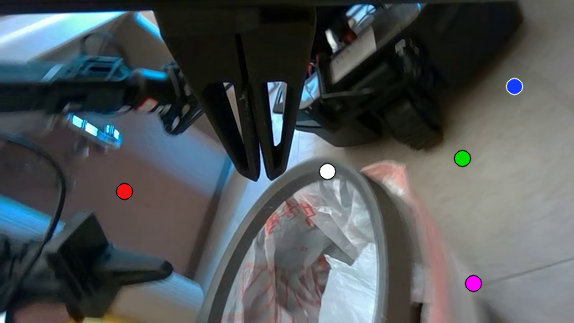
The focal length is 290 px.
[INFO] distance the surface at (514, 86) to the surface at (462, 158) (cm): 16.8
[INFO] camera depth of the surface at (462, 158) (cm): 51.7
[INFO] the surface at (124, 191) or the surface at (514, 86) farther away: surface at (124, 191)
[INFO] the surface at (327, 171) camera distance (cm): 29.0
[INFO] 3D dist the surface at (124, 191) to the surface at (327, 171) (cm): 106.4
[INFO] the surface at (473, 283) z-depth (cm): 39.2
